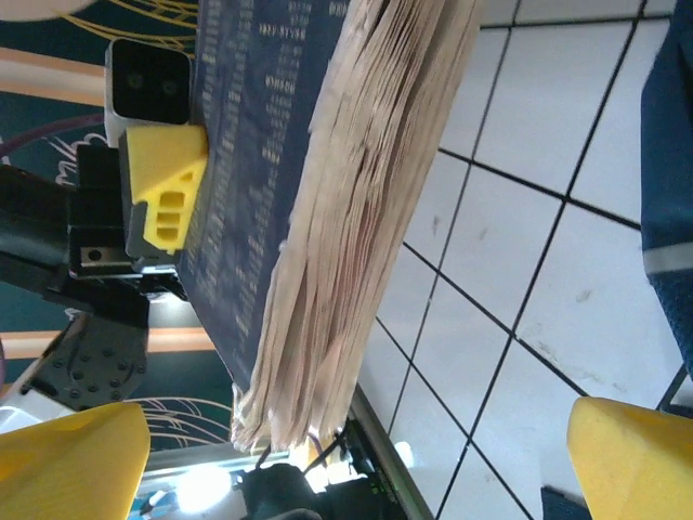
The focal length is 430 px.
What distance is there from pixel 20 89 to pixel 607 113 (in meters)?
0.546

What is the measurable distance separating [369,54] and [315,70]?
17 mm

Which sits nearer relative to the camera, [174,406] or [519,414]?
[519,414]

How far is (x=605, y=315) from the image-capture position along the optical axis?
0.783 ft

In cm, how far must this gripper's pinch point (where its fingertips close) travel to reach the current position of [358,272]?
4.2

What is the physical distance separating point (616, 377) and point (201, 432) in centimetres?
69.3

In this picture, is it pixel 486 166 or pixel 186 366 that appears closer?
pixel 486 166

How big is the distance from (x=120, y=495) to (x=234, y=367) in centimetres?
7.3

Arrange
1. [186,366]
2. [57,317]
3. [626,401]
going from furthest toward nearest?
[186,366], [57,317], [626,401]

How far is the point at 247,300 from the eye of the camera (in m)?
0.146

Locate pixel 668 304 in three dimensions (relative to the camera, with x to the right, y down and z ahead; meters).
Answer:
(0.144, 0.018, 0.189)

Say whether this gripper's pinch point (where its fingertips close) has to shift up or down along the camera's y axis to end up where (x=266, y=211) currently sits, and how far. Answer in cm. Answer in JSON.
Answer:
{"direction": "up", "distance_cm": 5.1}

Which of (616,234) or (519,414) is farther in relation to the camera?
(519,414)

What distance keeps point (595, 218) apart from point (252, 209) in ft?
0.672

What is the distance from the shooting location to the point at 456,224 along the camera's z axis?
36.3 centimetres

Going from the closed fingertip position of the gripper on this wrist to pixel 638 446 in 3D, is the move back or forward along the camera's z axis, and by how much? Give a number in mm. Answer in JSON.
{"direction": "back", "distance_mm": 22}

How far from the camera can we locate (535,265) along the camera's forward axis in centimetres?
28.5

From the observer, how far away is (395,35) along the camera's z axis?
0.093 meters

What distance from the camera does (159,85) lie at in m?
0.237

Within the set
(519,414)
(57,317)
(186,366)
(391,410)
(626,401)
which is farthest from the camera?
(186,366)

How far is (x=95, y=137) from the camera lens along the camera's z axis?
0.492 m

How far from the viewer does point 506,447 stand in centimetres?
30.5

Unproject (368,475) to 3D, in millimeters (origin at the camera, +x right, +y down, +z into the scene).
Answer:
(25, 230, 466)

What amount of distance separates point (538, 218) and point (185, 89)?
0.235 meters

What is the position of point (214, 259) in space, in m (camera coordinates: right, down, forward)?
(-0.052, -0.002, 0.171)

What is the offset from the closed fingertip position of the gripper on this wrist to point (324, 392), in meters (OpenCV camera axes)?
(-0.009, 0.005, 0.037)

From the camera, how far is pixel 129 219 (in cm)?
18.3
